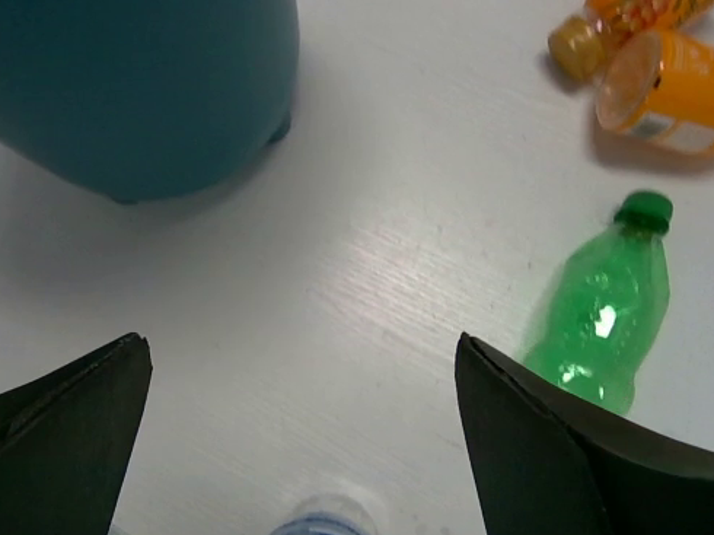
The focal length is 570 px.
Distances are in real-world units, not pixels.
- What distance separates pixel (284, 82) from pixel (469, 57)? Answer in a sentence.
- It comes to 14.8 centimetres.
- Compute the depth of pixel (252, 41) in camera coordinates. Tell me briefly.
- 28.8 centimetres, roughly.
- Depth to pixel (47, 429), please. Answer in a sentence.
- The camera is 9.1 centimetres from pixel (47, 429).
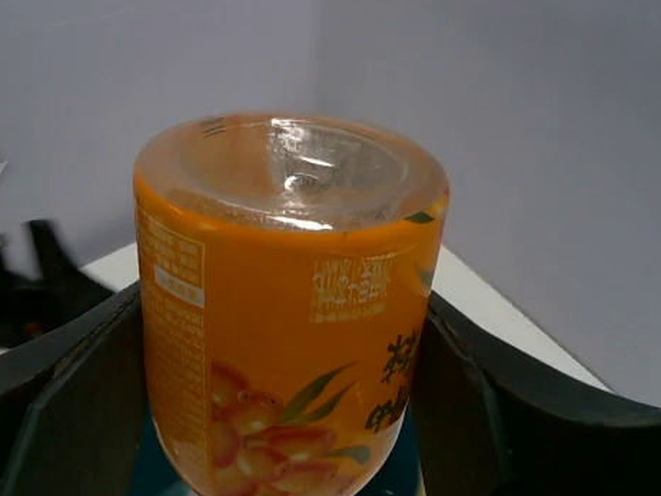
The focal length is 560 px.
- What distance separates pixel (183, 470) from pixel (437, 20)? Answer in a sentence.
- It comes to 60.4 centimetres.
- Compute the depth of pixel (474, 16) in camera coordinates. Tell me briefly.
- 58.0 centimetres, roughly.
- Depth to pixel (248, 170), please. Answer in a sentence.
- The camera is 11.5 centimetres from pixel (248, 170).
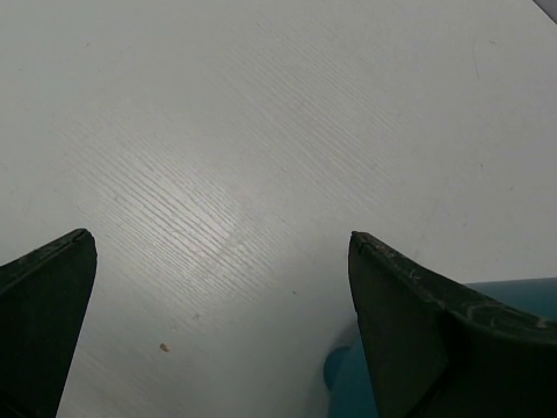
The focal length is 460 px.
- What distance separates pixel (134, 107) from pixel (442, 31)? Answer in a sentence.
- It comes to 29.9 centimetres.
- Compute the depth of pixel (402, 1) in camera coordinates. Tell me briefly.
- 42.4 centimetres, roughly.
- Depth to pixel (134, 107), please. Answer in a sentence.
- The camera is 31.8 centimetres from pixel (134, 107).
